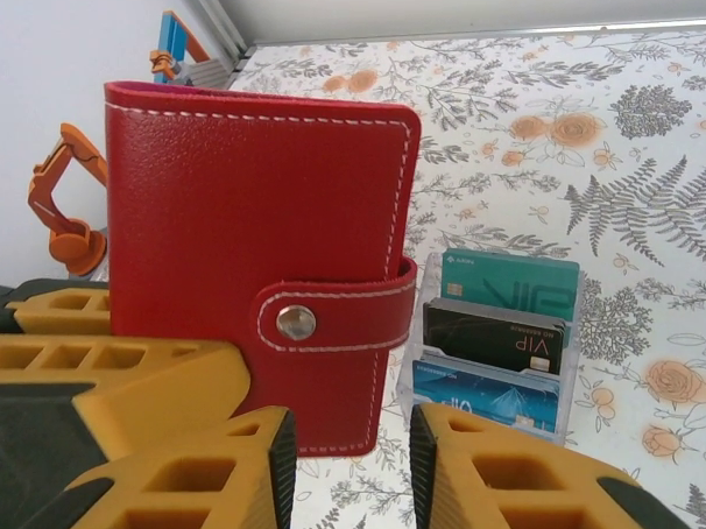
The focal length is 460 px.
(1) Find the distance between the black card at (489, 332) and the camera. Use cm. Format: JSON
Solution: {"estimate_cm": 29.7}
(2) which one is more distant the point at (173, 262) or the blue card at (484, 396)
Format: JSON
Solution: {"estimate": "blue card at (484, 396)"}
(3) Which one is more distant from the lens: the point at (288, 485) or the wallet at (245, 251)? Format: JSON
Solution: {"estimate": "wallet at (245, 251)"}
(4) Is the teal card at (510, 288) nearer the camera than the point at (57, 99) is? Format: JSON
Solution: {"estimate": true}
